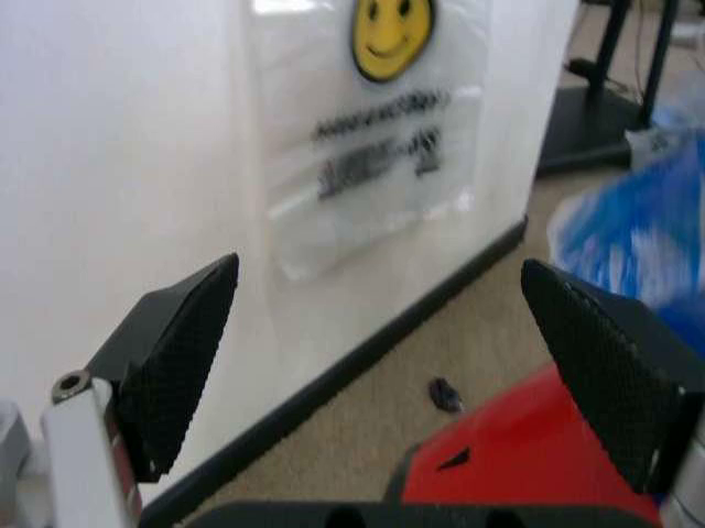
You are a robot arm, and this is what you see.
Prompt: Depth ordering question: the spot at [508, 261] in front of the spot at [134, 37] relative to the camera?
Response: nope

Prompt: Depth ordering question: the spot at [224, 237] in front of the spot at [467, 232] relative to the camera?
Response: yep

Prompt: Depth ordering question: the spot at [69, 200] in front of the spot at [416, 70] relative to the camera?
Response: yep

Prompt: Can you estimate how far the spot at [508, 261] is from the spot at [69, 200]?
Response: 81.8 cm

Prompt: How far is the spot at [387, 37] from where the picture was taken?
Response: 34.7 cm

